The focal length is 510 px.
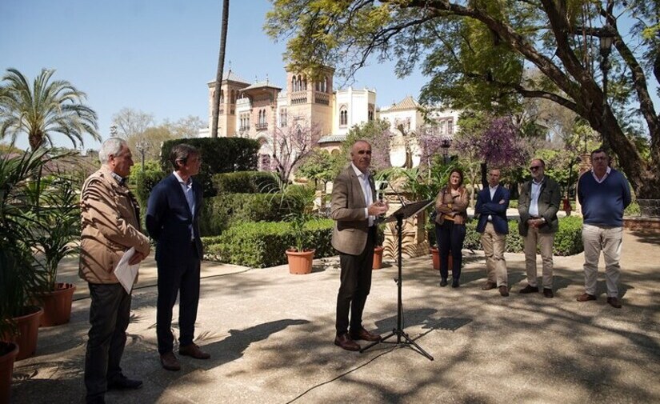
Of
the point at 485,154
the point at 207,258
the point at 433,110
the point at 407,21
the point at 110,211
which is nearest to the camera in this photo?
the point at 110,211

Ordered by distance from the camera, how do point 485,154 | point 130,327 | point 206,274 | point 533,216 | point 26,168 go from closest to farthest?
point 26,168, point 130,327, point 533,216, point 206,274, point 485,154

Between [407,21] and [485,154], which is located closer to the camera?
[407,21]

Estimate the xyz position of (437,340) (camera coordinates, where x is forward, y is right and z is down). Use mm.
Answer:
(4816, 1004, 1296)

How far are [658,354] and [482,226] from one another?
110 inches

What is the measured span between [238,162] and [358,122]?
65.1 meters

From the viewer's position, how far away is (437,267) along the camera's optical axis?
348 inches

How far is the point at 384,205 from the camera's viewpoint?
4141mm

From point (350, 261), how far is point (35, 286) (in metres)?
2.39

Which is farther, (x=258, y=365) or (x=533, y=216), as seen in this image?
(x=533, y=216)

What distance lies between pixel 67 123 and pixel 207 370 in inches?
1030

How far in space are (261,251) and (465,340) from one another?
4.95 metres

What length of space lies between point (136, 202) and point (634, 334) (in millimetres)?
4720

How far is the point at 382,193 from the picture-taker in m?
10.4

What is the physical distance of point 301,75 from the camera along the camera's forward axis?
15.5 m

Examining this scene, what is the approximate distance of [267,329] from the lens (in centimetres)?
516

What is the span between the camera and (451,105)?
682 inches

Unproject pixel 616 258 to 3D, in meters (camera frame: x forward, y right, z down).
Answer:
(6.00, 3.34, 0.65)

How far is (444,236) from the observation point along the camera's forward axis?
748 cm

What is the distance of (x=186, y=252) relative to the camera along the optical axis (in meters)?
4.03

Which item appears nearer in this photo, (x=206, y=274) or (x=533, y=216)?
(x=533, y=216)

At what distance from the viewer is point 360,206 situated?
4449 millimetres

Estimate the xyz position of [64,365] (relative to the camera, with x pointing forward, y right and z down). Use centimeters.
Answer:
(405, -209, 128)
